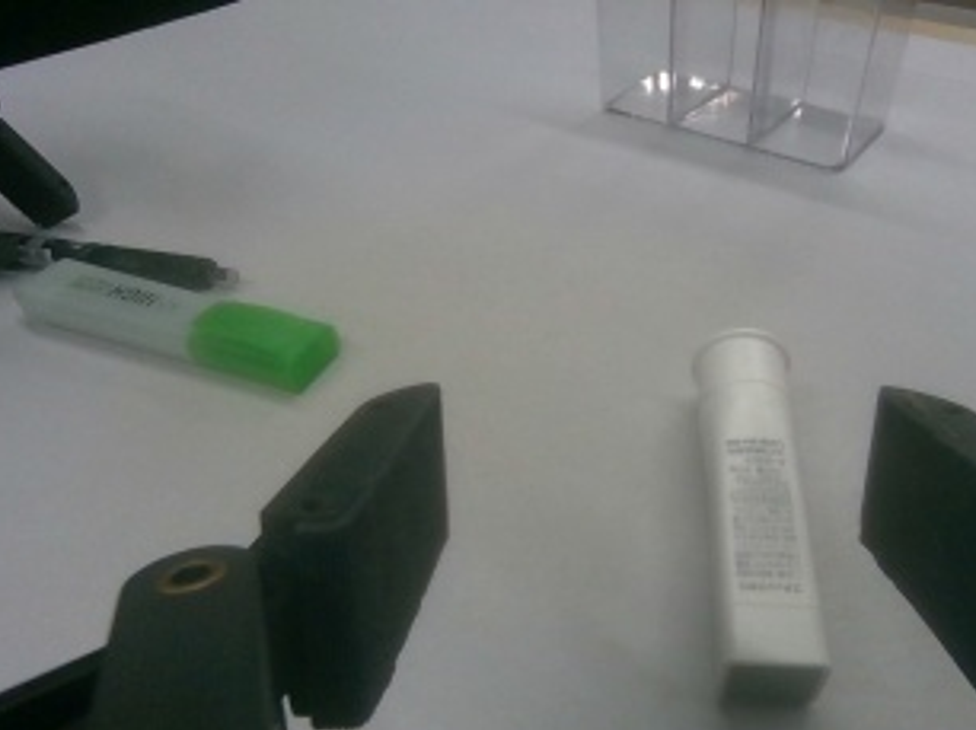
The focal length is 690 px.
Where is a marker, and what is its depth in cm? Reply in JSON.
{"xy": [237, 339], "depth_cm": 21.1}
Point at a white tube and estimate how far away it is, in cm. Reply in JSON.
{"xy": [770, 620], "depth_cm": 13.3}
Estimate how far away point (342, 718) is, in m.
0.071
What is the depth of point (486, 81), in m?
0.381
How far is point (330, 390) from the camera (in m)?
0.214
